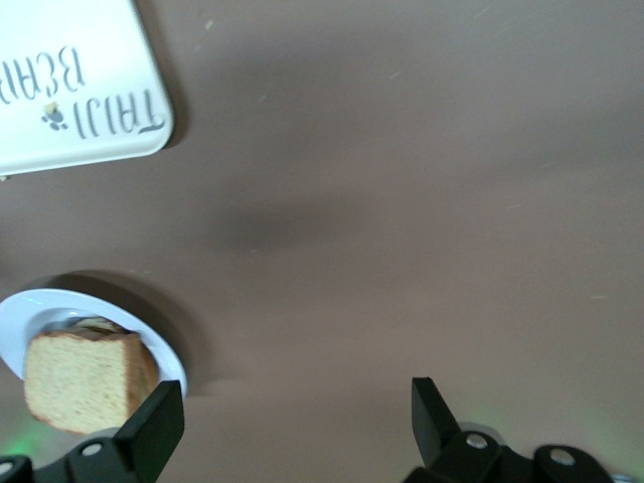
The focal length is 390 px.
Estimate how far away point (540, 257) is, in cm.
34.0
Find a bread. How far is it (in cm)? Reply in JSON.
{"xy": [91, 371], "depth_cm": 40.6}
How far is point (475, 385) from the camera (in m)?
0.437
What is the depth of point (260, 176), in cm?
32.8
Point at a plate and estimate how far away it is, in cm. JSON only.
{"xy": [30, 312], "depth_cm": 41.0}
